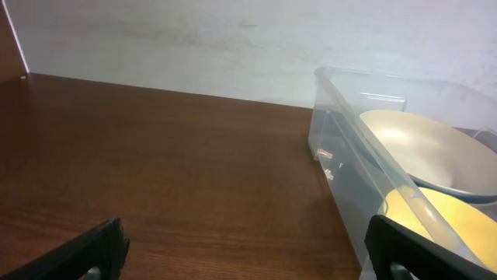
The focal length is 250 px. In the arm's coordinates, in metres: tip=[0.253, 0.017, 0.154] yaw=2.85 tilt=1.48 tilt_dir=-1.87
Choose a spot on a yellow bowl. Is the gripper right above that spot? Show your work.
Yellow bowl: at (475, 228)
Where the gripper would land: below the picture
Error right in the picture ≈ 0.240 m
Error up in the picture ≈ 0.105 m
Picture right, in the arm's axes = (cos(yaw), sin(yaw)) = (cos(2.85), sin(2.85)) = (-0.958, 0.287)
Picture up, in the arm's axes = (-sin(yaw), cos(yaw)) = (-0.287, -0.958)
Move = error right · picture right + error up · picture up = 0.240 · (-0.958, 0.287) + 0.105 · (-0.287, -0.958) = (-0.260, -0.032) m
Goal = tip + move = (0.253, 0.017) + (-0.260, -0.032) = (-0.007, -0.015) m
Length of the move = √((-0.260)² + (-0.032)²) = 0.262 m
Lined up (within 0.02 m)? 0.262 ≥ 0.02, so no
